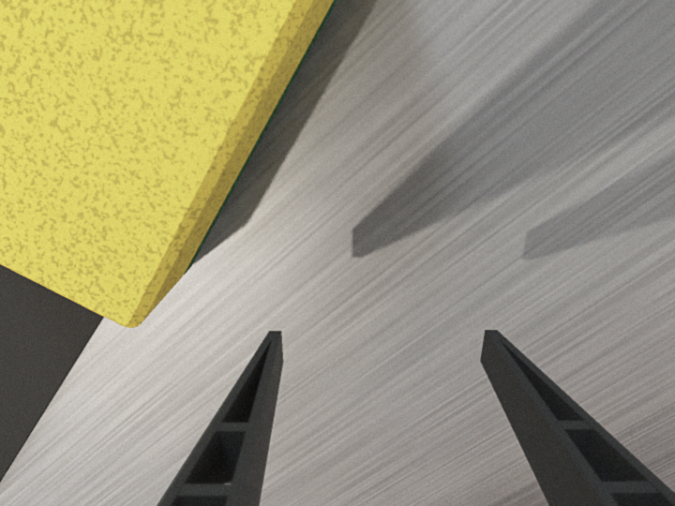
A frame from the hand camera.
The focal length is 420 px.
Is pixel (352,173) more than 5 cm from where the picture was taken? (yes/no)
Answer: Yes
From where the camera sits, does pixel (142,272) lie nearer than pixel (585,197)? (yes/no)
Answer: Yes
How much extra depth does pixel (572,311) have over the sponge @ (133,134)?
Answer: Just about 4.9 cm.
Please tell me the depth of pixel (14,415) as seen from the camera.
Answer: It's 13.7 cm away.
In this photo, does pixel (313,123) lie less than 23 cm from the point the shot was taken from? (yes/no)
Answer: Yes
